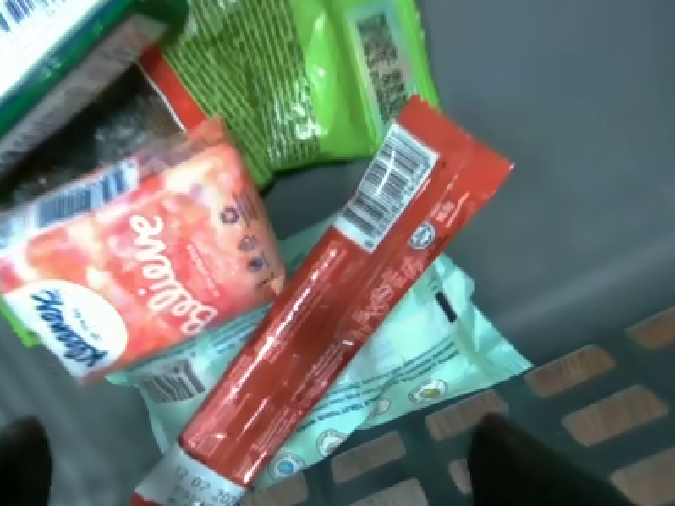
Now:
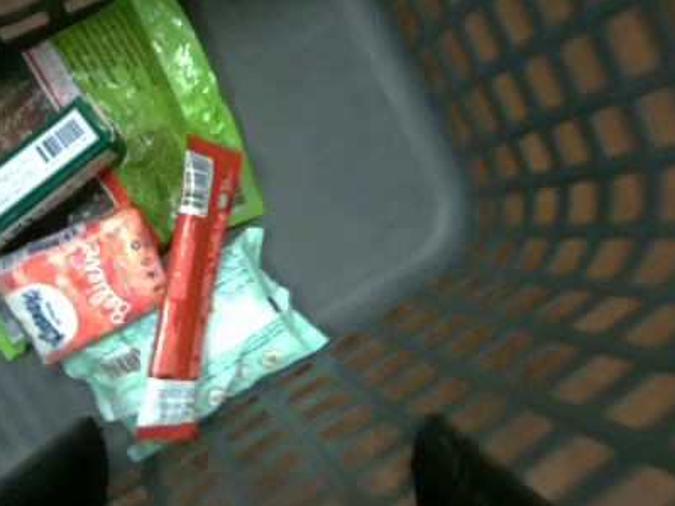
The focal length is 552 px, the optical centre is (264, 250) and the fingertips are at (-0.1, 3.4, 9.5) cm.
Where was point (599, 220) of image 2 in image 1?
out of view
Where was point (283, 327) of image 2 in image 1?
[457, 348]
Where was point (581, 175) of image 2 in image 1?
out of view
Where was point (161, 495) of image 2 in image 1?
out of view
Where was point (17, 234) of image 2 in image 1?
out of view
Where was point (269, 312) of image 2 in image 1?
[439, 324]
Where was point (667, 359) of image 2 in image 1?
out of view
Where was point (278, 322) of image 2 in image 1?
[450, 340]
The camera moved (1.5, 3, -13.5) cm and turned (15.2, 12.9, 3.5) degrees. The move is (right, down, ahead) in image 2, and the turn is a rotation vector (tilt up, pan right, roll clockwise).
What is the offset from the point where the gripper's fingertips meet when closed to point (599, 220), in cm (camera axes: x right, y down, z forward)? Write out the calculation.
In image 1: out of view, so can't triangulate
Depth by eye ≈ 25.8 cm
Right of the camera = (x − centre x) × depth ÷ focal length = (599 − 264) × 25.8 ÷ 552 = 15.7 cm
Down from the camera = (y − centre y) × depth ÷ focal length = (220 − 250) × 25.8 ÷ 552 = -1.4 cm
Offset = (right, down, depth) − fingertips = (15.7, -1.4, 25.8) − (-0.1, 3.4, 9.5) = (15.8, -4.8, 16.3) cm
Would closing now pinch that exact spot? no
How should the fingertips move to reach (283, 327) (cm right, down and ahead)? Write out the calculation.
In image 1: (457, 348)
Lens distortion: small
Corrected for the turn = (457, 348) rotated by (-15.2, -12.9, -3.5) degrees = (345, 492)
Parallax in y = 492 − 327 = 165 px
Pixels from centre = 492 − 250 = 242 px
Depth = (focal length × move down − pixels from centre × move ahead) ÷ parallax = (552 × 3 − 242 × (-13.5)) ÷ 165 = (1656 − (-3267)) ÷ 165 = 4923 ÷ 165 = 29.8 cm
Right of the camera = (x − centre x) × depth ÷ focal length = (283 − 264) × 29.8 ÷ 552 = 1.0 cm
Down from the camera = (y − centre y) × depth ÷ focal length = (327 − 250) × 29.8 ÷ 552 = 4.2 cm
Offset = (right, down, depth) − fingertips = (1.0, 4.2, 29.8) − (-0.1, 3.4, 9.5) = (1.1, 0.8, 20.3) cm
Would closing now pinch that exact spot? no
